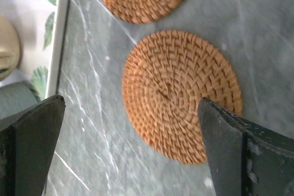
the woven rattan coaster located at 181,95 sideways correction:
3.6 cm to the right
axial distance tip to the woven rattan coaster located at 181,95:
1.1 cm
